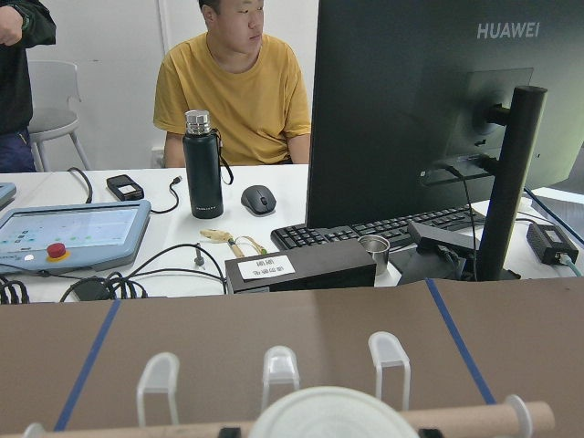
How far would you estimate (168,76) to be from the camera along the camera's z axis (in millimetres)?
1414

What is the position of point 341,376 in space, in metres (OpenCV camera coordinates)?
(0.049, 0.161, 0.427)

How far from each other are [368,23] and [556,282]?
41.2cm

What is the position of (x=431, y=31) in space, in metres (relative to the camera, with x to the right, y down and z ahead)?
(0.170, -0.229, 0.519)

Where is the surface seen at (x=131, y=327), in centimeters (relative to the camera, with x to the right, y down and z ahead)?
(-18.7, 12.7, 48.9)

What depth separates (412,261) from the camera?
711 mm

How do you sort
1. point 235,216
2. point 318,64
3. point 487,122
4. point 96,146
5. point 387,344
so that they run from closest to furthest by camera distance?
point 387,344 < point 318,64 < point 487,122 < point 235,216 < point 96,146

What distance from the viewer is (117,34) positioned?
2.103 metres

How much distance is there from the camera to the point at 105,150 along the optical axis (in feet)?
7.795

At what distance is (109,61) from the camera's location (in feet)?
7.081

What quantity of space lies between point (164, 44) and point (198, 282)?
1798 mm

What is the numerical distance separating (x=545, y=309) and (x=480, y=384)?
0.162m

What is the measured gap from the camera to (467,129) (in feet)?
1.999

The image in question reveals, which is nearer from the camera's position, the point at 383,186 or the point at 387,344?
the point at 387,344

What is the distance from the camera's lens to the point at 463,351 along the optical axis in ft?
1.489

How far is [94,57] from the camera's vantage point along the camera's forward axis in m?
2.144

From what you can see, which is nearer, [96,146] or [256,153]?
[256,153]

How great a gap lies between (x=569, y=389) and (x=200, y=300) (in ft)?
1.345

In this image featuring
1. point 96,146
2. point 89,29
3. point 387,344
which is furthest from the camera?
point 96,146

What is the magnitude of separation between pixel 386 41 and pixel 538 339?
1.264 feet

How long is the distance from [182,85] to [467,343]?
124.6 cm

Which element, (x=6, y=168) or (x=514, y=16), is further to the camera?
(x=6, y=168)

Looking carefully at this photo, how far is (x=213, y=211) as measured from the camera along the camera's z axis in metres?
0.919
